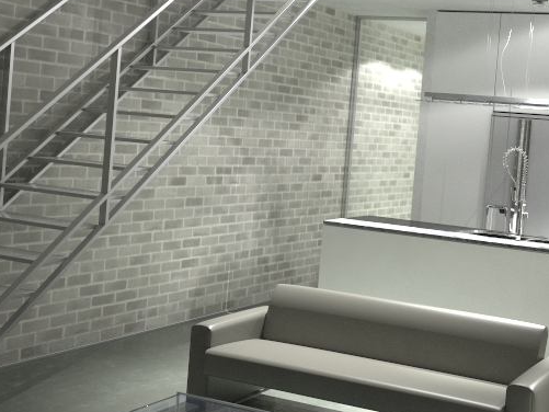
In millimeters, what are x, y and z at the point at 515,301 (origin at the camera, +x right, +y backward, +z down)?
(1817, -7244, 727)

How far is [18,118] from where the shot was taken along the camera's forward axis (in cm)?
655

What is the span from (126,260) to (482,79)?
3876 mm

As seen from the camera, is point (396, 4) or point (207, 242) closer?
point (207, 242)

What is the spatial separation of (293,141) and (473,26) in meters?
2.12

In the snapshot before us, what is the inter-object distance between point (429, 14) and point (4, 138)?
5395mm

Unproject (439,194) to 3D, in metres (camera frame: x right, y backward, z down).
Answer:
(1.64, -9.52, -0.11)

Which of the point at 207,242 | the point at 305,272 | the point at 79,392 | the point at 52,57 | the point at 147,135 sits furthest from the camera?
the point at 305,272

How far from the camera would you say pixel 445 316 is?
5.80 meters

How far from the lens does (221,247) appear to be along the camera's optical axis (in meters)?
8.82

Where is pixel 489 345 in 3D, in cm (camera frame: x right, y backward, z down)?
(124, -560, 81)

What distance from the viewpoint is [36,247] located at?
684cm

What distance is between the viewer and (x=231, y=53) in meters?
7.29

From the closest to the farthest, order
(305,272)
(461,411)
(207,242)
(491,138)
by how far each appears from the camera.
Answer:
(461,411) < (207,242) < (491,138) < (305,272)

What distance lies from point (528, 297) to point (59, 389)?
3378 mm

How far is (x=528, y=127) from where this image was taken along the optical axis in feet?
29.4

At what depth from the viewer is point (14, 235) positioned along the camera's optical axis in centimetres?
666

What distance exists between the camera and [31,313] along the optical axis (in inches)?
271

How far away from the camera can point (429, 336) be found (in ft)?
19.0

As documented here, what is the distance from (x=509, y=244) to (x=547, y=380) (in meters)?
2.29

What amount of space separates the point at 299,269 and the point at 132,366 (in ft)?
11.4

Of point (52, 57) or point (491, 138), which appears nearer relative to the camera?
point (52, 57)

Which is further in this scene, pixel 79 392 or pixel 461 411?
pixel 79 392
